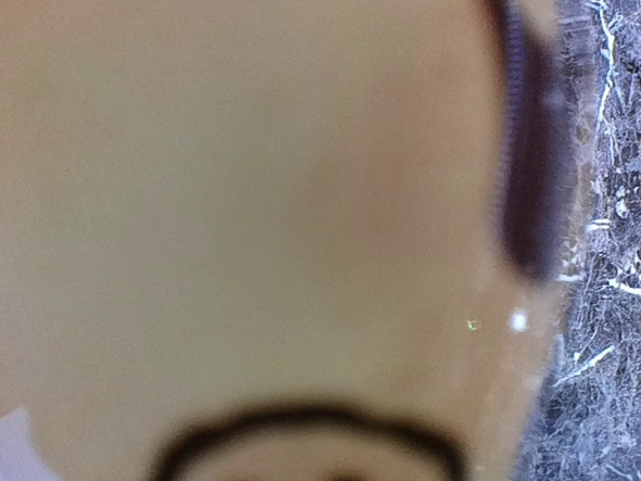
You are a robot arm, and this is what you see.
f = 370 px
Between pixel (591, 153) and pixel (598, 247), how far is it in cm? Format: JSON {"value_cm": 9.0}
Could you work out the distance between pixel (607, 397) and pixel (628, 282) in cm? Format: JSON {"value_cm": 10.6}
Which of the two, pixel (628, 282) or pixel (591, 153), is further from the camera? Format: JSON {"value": "pixel (591, 153)"}
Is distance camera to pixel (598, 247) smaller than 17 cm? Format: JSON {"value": false}
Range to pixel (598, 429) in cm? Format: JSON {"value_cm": 25.0}
